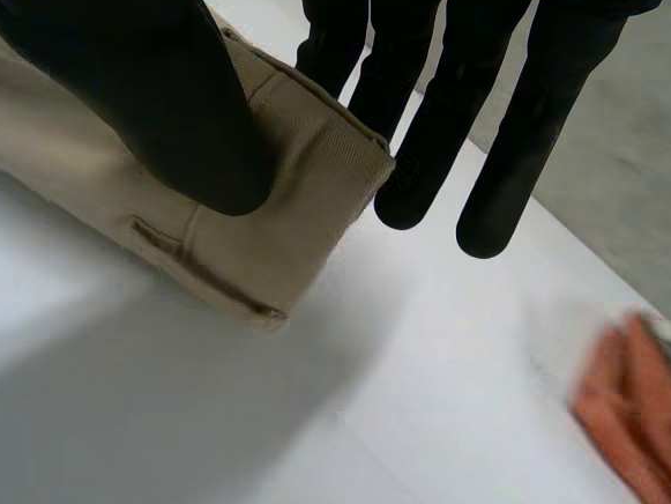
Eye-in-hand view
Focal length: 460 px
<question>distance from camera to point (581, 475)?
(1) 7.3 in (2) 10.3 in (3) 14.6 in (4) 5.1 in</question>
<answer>2</answer>
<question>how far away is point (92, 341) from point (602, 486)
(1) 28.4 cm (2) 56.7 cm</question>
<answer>1</answer>
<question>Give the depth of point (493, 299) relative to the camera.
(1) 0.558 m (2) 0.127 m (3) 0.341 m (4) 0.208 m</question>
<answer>3</answer>
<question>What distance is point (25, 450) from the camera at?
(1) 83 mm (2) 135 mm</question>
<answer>2</answer>
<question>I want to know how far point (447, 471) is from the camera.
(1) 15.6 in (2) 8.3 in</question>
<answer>2</answer>
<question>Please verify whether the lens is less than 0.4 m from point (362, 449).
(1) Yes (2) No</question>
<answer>1</answer>
